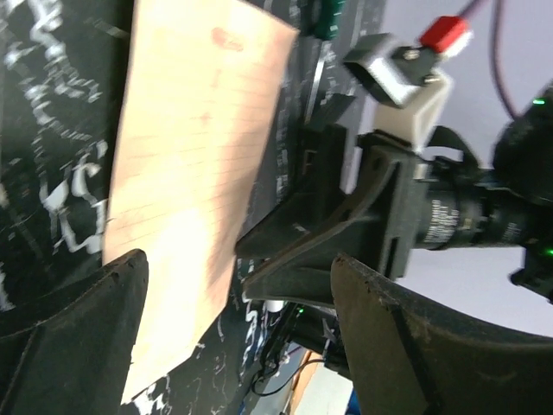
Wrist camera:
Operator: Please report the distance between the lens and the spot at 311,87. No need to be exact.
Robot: Approximately 34 cm.
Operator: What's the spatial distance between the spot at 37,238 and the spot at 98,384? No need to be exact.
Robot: Around 6 cm.
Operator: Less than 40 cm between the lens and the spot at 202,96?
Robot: yes
